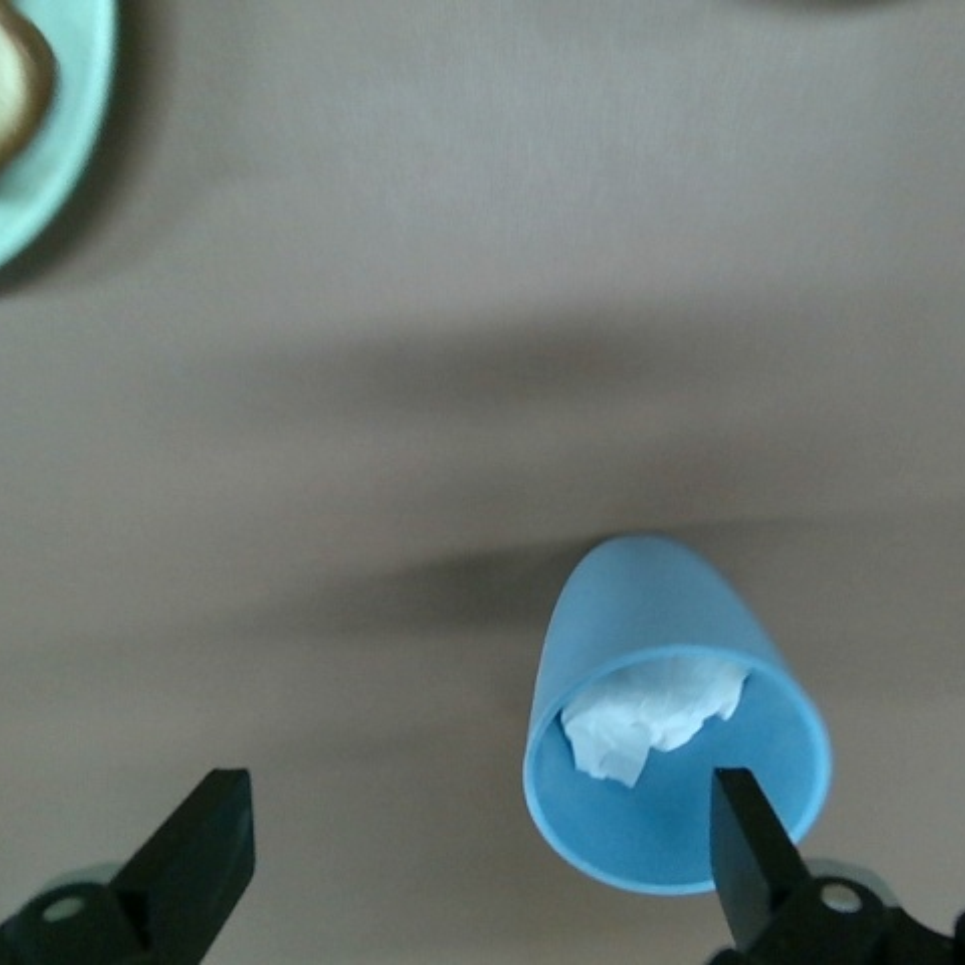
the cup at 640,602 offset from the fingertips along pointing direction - 2.7 inches
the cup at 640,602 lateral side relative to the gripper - right
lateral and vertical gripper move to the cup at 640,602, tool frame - 1.6 inches right, 0.9 inches up
